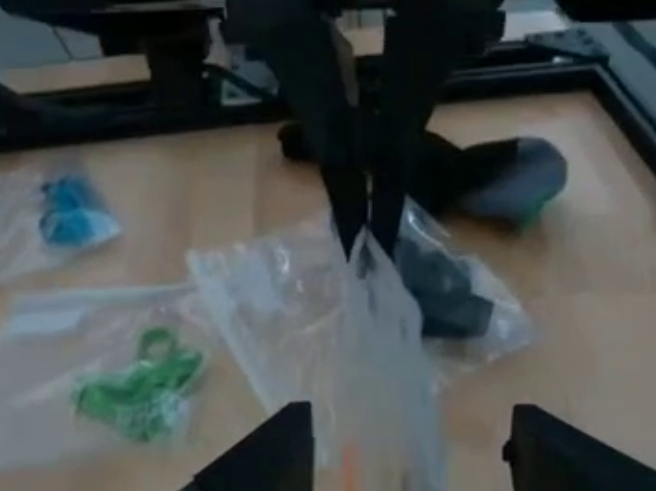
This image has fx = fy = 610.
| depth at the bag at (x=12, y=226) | 45.4 cm |
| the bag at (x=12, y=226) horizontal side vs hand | Left |
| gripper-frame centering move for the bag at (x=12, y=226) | Left: 26.6 cm and down: 3.2 cm |
